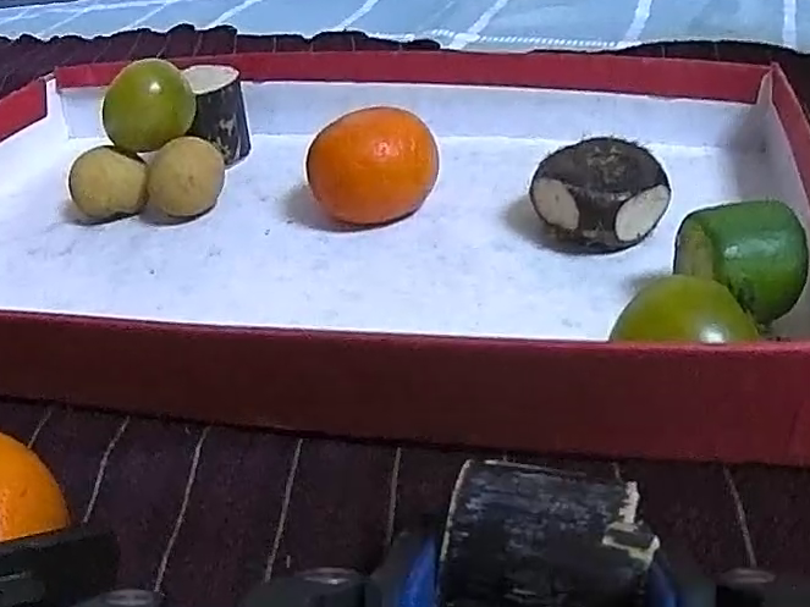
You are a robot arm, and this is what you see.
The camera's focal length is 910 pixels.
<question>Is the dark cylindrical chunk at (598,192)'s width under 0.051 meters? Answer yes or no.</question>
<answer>Yes.</answer>
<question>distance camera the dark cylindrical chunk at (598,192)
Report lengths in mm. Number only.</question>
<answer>259</answer>
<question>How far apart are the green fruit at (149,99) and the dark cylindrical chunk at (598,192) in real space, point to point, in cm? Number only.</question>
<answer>15.8</answer>
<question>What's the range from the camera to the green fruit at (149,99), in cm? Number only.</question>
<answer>28.8</answer>
